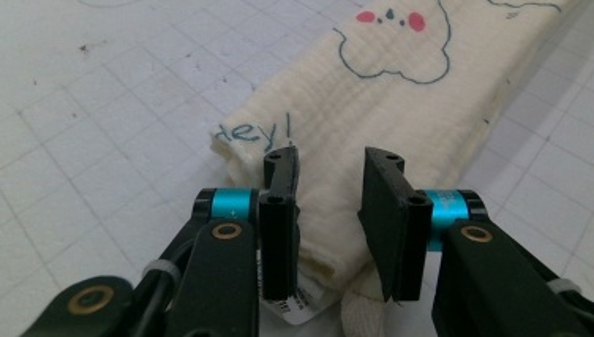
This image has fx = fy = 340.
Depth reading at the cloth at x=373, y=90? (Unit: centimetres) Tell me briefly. Close to 13.6 cm.
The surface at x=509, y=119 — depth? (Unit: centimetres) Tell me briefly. Roughly 13.8 cm from the viewpoint.
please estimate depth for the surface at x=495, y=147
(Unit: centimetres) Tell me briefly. The depth is 12.9 cm.
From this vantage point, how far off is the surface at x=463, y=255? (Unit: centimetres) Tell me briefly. Somewhere near 6.3 cm.
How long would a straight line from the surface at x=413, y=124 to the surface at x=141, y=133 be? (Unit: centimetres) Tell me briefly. roughly 10.5 cm
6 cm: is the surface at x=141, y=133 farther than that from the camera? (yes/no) Yes.
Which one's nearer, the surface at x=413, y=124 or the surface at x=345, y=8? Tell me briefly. The surface at x=413, y=124, by the look of it.
